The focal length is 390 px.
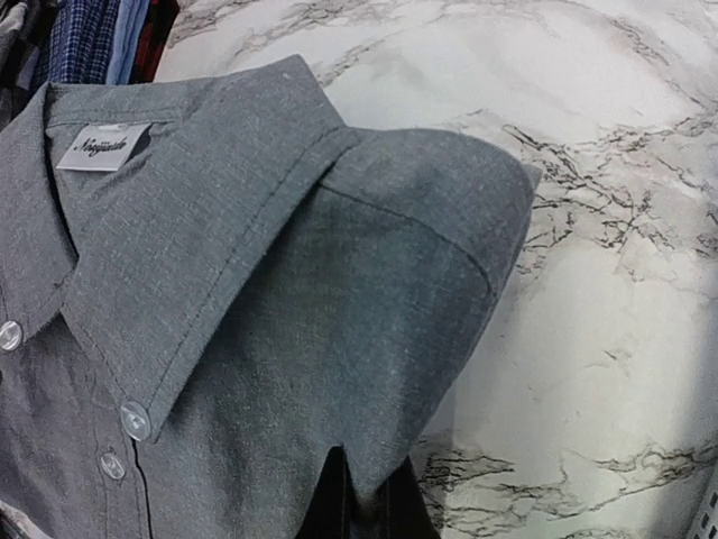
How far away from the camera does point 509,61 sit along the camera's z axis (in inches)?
6.63

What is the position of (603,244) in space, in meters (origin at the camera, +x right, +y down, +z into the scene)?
(0.112, -0.010, 0.145)

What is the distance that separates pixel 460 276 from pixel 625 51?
6.90 inches

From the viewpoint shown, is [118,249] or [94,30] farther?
[94,30]

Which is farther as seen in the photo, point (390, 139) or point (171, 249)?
point (390, 139)

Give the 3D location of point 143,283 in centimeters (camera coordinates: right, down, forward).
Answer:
(-5.4, 0.4, 9.1)

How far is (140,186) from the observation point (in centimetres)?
9.5

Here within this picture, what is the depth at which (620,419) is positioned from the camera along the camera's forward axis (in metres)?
0.132

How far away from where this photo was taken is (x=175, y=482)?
11.1 cm

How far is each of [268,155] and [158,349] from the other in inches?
2.22

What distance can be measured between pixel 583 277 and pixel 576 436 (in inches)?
2.74

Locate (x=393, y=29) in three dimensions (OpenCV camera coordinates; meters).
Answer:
(0.025, -0.134, 0.191)

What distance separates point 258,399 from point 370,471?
0.166 ft

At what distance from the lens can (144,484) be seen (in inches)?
4.52

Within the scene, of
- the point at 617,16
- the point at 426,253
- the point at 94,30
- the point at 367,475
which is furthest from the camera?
the point at 94,30

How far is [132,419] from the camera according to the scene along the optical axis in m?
0.089

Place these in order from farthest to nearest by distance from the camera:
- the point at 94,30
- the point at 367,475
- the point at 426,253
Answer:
the point at 94,30 > the point at 426,253 > the point at 367,475

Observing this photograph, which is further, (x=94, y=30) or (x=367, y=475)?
(x=94, y=30)

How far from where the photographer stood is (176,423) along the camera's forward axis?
10.7cm

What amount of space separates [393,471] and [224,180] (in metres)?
0.080

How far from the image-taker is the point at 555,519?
133 millimetres

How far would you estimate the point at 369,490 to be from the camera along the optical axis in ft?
0.250

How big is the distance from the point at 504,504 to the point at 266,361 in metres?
0.126
